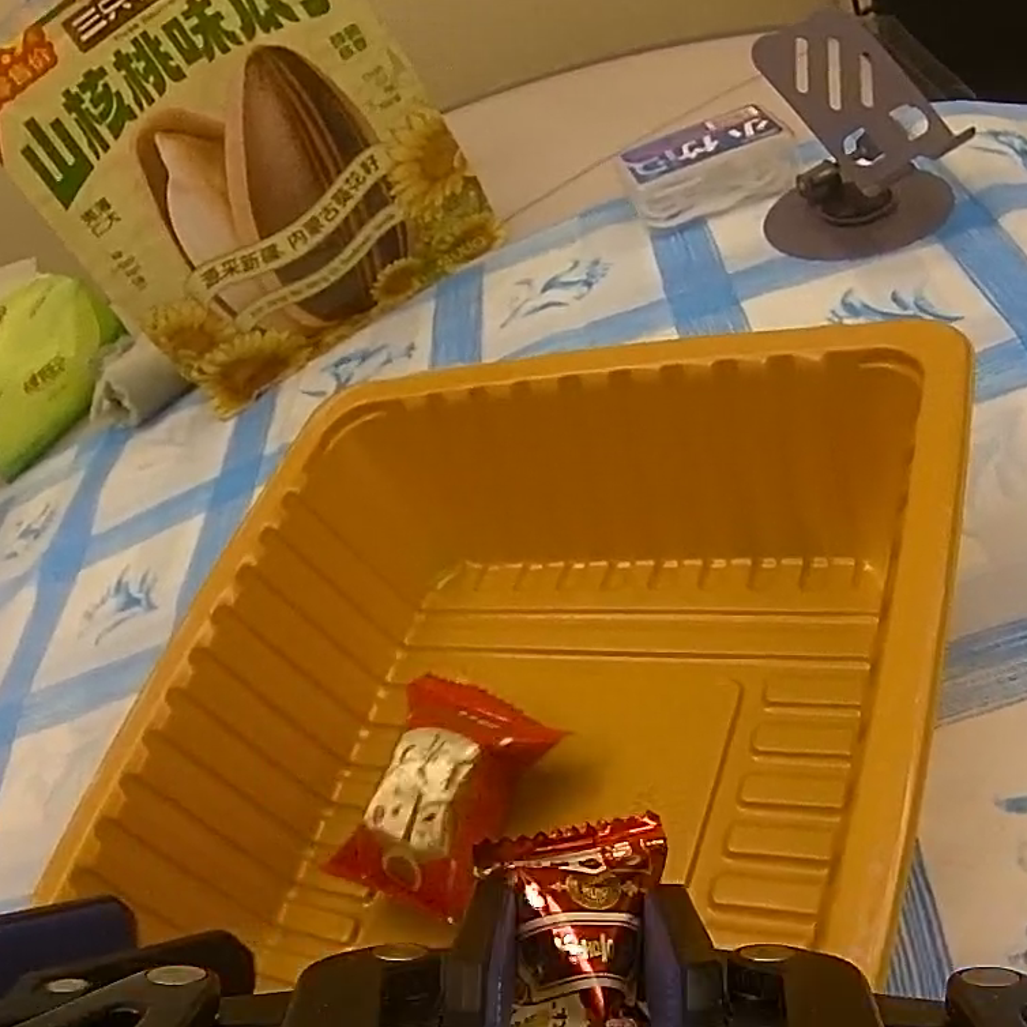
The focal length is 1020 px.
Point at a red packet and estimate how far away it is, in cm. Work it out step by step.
Location: (455, 764)
Edge pixels: (399, 897), (491, 695)
Apparent size = √((491 − 399)² + (897 − 695)²) = 222 px
Physical size ≈ 5.9 cm
Depth = focal length × physical size / apparent size = 1020 × 5.9 / 222 = 27.1 cm
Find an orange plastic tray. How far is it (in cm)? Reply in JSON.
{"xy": [698, 555], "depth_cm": 31.5}
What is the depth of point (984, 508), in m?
0.286
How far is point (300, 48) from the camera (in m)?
0.411
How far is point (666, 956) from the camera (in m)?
0.112
